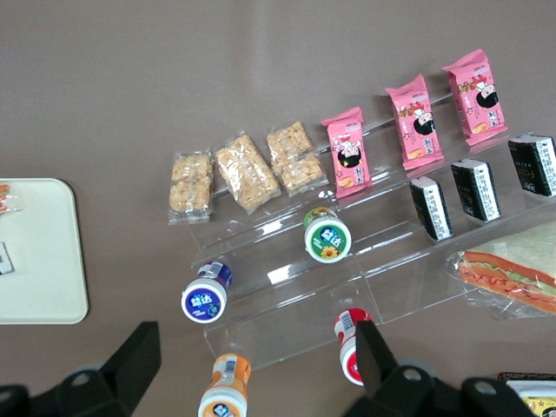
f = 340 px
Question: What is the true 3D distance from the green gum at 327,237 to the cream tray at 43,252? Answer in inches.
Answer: 20.1 inches

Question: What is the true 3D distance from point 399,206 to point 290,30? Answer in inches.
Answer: 13.0 inches

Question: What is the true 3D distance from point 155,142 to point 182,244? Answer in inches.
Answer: 7.0 inches

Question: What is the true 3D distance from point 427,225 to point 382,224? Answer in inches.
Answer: 5.2 inches

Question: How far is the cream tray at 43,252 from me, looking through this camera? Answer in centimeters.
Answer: 58.5 centimeters

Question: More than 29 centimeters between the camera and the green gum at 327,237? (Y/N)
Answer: Y

